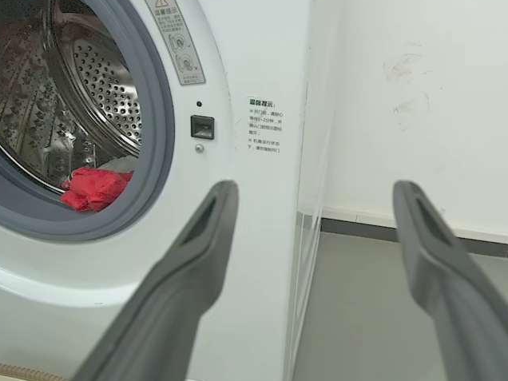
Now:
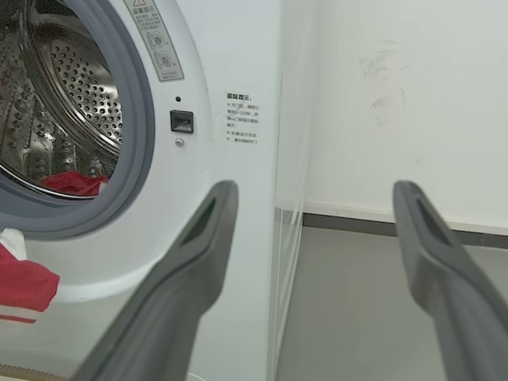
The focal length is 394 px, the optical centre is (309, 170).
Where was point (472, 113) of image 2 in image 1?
[499, 119]
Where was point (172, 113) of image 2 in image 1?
[193, 118]
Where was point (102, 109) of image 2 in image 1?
[123, 109]
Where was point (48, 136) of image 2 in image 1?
[69, 135]
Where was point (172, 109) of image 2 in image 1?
[192, 113]
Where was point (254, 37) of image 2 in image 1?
[280, 41]
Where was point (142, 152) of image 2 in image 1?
[161, 156]
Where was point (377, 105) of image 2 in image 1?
[400, 110]
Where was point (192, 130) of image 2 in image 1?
[213, 136]
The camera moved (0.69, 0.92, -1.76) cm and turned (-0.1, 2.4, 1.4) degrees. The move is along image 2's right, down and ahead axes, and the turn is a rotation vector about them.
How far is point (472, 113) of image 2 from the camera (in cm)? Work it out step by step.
Same point in image 1: (499, 119)
Lens distortion: small
Without the rotation = (499, 119) rotated by (0.1, -2.4, -1.4) degrees = (478, 115)
Shift in x = 478 - 472 = 6 px, too small to triangulate
Depth by eye ≈ 94.1 cm
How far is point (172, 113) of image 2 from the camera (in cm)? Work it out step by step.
Same point in image 1: (193, 118)
Lens distortion: small
Without the rotation = (193, 118) rotated by (0.1, -2.4, -1.4) degrees = (174, 120)
Shift in y = 120 - 113 = 7 px, too small to triangulate
Depth by eye ≈ 38.2 cm
